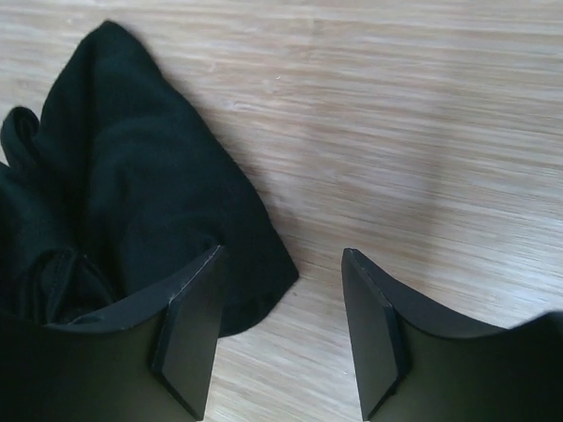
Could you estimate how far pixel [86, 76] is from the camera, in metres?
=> Approx. 0.189 m.
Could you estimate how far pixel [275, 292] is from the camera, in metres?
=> Approx. 0.170 m.
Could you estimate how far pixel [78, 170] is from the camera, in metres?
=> Approx. 0.186 m.
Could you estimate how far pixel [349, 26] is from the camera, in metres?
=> Approx. 0.154 m.
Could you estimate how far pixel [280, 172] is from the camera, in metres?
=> Approx. 0.170 m.
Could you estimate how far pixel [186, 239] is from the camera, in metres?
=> Approx. 0.170 m.
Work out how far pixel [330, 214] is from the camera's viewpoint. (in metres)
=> Approx. 0.163 m.
